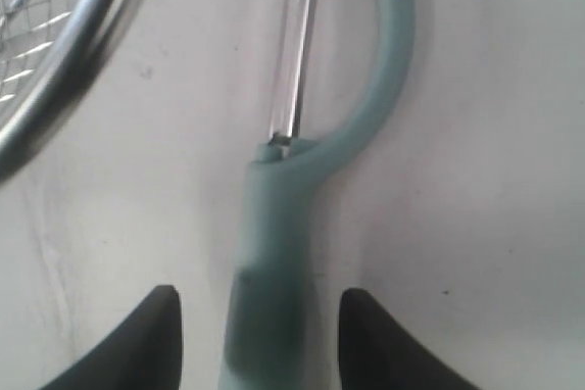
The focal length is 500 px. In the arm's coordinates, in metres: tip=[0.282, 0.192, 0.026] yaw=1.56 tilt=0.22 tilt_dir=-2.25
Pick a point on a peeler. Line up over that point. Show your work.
Peeler: at (269, 266)
Spot straight below the gripper: (265, 333)
Error right in the image: about 0.000 m
Error up in the image: about 0.015 m
Image right, in the arm's axes = (cos(yaw), sin(yaw)) = (cos(1.56), sin(1.56)) = (0.011, 1.000)
Image up, in the arm's axes = (-sin(yaw), cos(yaw)) = (-1.000, 0.011)
Move = error right * image right + error up * image up = 0.000 * (0.011, 1.000) + 0.015 * (-1.000, 0.011) = (-0.015, 0.000) m
Goal = tip + move = (0.282, 0.192) + (-0.015, 0.000) = (0.267, 0.192) m
Distance to move = sqrt((-0.015)^2 + 0.000^2) = 0.015 m
Lined up to begin with (within 0.02 m)? 0.015 < 0.02, so yes
